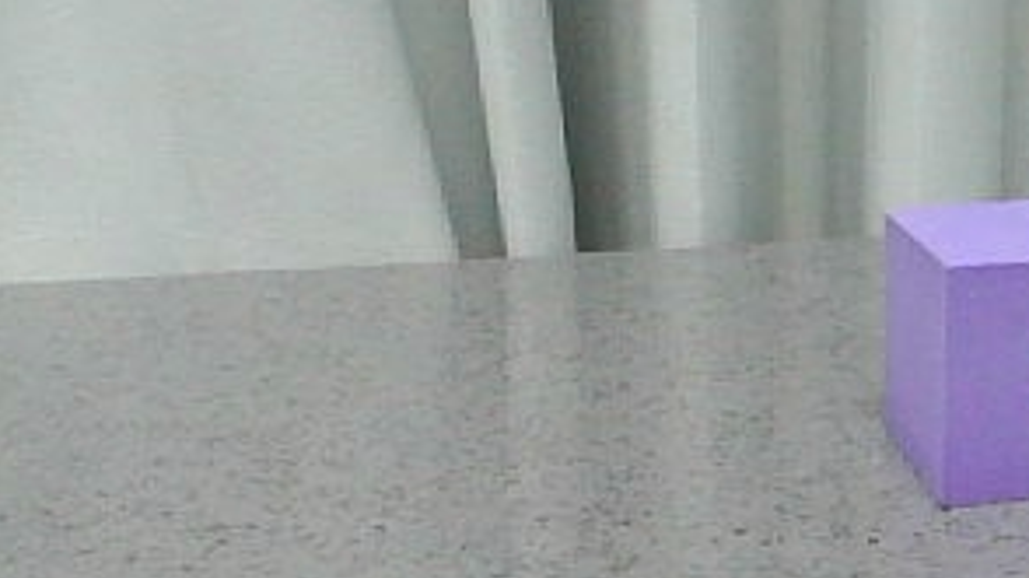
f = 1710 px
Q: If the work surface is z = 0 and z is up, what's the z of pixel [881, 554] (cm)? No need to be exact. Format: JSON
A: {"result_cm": 0}
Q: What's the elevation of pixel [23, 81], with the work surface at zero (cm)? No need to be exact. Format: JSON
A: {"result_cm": 7}
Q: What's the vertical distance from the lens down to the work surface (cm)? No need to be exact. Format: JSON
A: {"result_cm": 16}
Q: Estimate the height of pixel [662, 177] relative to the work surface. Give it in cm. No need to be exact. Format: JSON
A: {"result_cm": 2}
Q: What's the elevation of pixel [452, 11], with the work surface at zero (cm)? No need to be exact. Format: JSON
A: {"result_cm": 9}
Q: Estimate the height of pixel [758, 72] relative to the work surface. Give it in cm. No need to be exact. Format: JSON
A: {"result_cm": 6}
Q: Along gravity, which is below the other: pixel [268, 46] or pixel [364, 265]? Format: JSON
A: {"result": "pixel [364, 265]"}
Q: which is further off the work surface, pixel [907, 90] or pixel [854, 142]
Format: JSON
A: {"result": "pixel [907, 90]"}
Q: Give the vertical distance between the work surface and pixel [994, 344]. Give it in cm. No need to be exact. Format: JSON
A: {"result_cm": 4}
